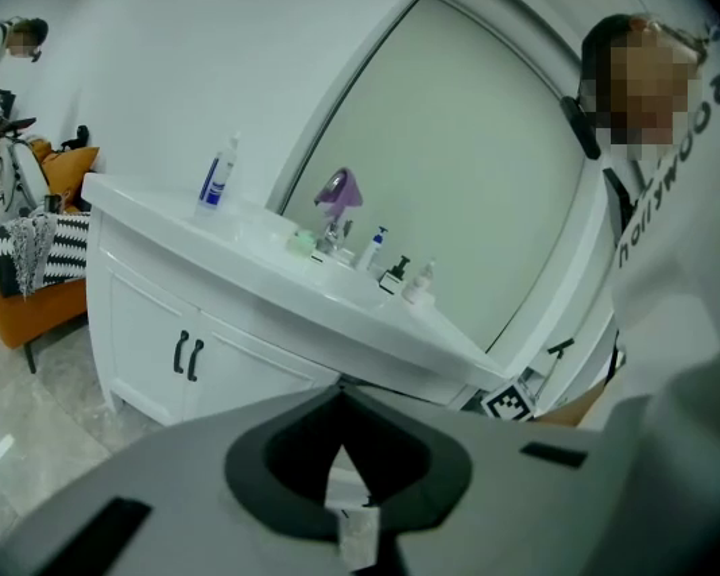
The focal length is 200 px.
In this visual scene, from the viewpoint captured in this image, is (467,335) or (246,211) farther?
(467,335)

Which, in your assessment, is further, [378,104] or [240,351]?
[378,104]

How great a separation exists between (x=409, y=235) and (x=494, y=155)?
0.664 meters

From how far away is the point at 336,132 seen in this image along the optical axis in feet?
2.531

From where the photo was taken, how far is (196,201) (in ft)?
1.504

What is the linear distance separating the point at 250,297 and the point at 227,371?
0.173 meters

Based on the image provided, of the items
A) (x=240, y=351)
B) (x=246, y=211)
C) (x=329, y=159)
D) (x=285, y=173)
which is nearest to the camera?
(x=240, y=351)

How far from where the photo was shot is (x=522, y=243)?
106.0 cm

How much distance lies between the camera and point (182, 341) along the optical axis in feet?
0.951

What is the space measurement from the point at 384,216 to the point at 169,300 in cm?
86.7

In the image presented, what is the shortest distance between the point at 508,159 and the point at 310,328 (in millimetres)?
1328

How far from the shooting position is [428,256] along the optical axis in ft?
3.313

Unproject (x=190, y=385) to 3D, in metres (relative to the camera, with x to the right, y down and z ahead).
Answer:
(-0.357, 0.211, 0.325)

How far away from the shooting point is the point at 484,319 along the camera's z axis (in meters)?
1.186

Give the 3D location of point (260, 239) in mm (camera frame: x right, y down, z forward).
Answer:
(-289, -144, 545)

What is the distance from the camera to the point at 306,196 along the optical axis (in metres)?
0.843

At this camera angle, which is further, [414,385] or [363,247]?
[363,247]

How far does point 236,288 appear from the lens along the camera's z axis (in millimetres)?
279

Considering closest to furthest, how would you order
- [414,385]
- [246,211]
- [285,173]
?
[414,385] → [246,211] → [285,173]

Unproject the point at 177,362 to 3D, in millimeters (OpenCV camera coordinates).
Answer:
(-356, 149, 296)

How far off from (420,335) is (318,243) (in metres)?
0.476

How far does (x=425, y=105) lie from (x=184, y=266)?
1.157m

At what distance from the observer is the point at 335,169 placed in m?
0.823
